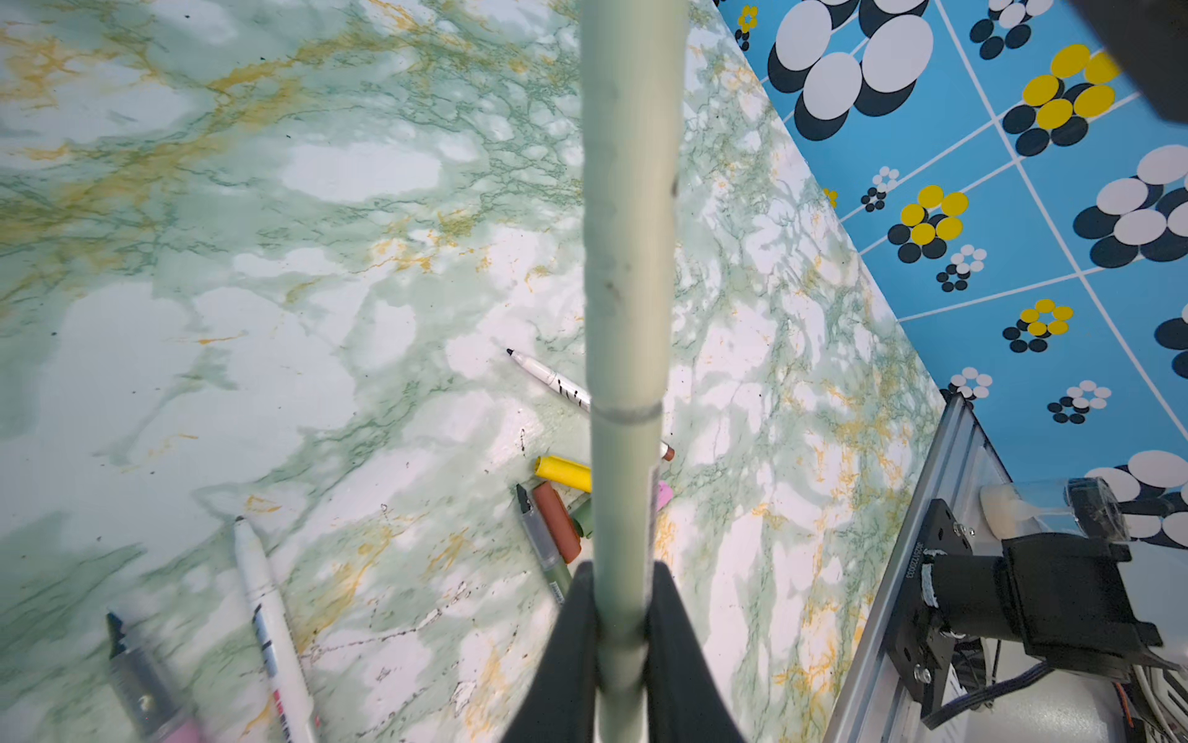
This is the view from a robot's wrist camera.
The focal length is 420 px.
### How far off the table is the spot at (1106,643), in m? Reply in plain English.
Its height is 0.124 m.

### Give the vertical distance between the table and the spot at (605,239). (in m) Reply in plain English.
Its height is 0.201 m.

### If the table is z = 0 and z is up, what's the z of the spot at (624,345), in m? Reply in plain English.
Its height is 0.194 m.

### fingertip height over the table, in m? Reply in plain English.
The tips are 0.148 m up.

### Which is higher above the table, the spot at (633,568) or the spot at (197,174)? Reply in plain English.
The spot at (633,568) is higher.

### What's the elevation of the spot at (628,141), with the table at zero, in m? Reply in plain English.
It's 0.209 m up.

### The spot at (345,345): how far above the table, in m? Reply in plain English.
It's 0.000 m up.

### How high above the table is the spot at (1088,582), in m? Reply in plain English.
It's 0.122 m up.

